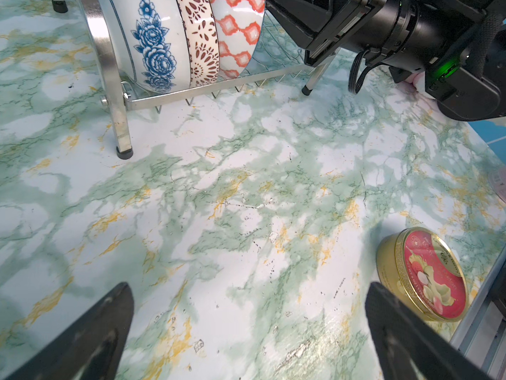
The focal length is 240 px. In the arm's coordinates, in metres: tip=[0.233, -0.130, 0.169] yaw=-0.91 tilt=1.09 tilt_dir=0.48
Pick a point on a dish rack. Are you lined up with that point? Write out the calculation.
Dish rack: pixel (277, 56)
Where the gripper would land, going straight down: (187, 314)
Gap right in the picture ≈ 0.118 m
Gap up in the picture ≈ 0.397 m
Picture right, in the arm's axes = (cos(yaw), sin(yaw)) = (cos(-0.91), sin(-0.91)) = (0.614, -0.790)
Picture up, in the arm's axes = (-sin(yaw), cos(yaw)) = (0.790, 0.614)
Move = gap right × picture right + gap up × picture up = 0.118 × (0.614, -0.790) + 0.397 × (0.790, 0.614) = (0.386, 0.151) m
Target = tip + move = (0.233, -0.130) + (0.386, 0.151) = (0.619, 0.021) m
Length of the move = √(0.386² + 0.151²) = 0.414 m
Lined up (within 0.02 m)? 0.414 ≥ 0.02, so no
